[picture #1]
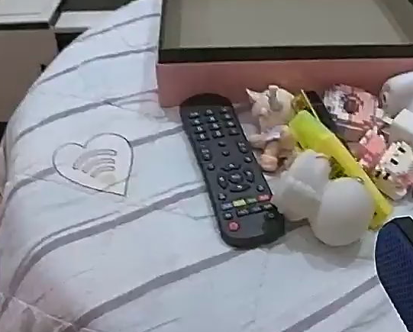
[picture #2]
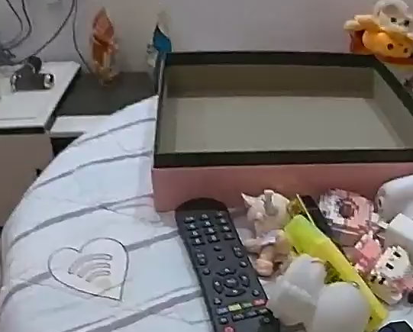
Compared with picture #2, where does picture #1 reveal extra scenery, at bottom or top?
bottom
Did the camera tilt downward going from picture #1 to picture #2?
no
